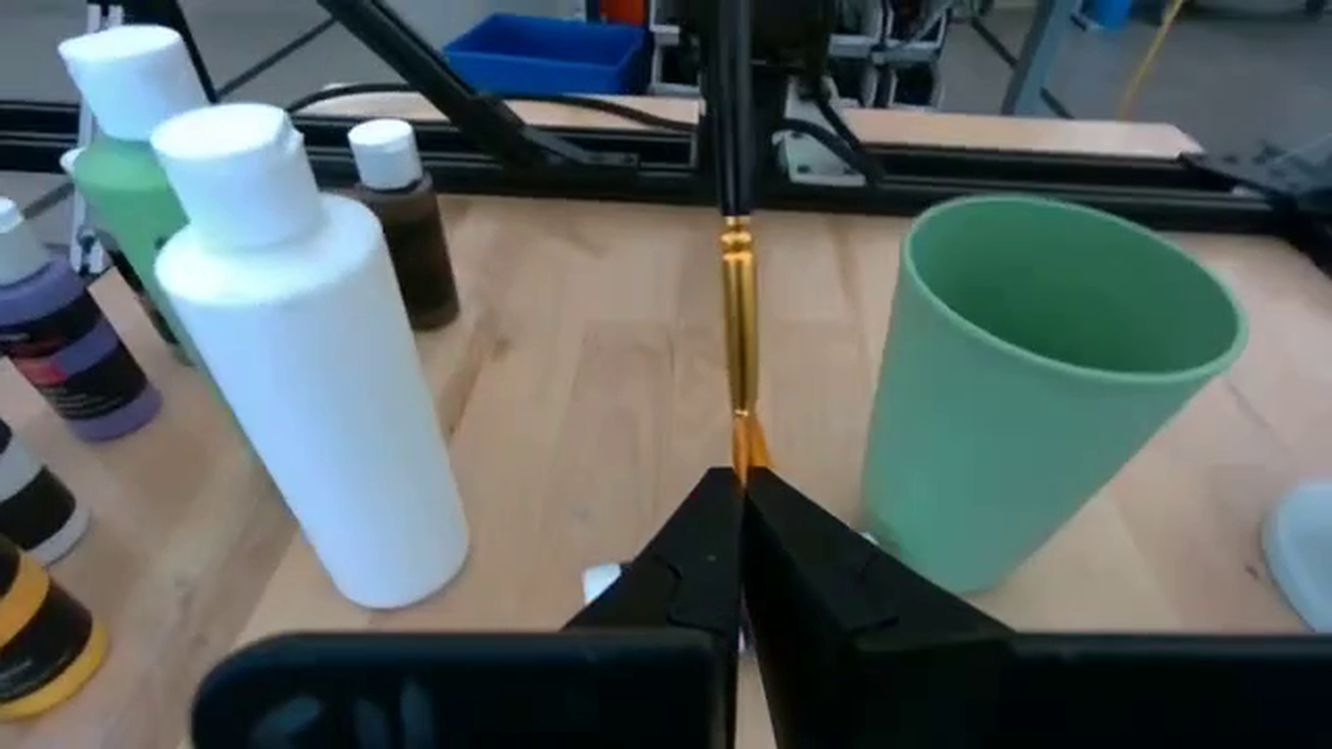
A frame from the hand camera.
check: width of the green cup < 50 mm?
No.
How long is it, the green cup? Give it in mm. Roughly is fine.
118
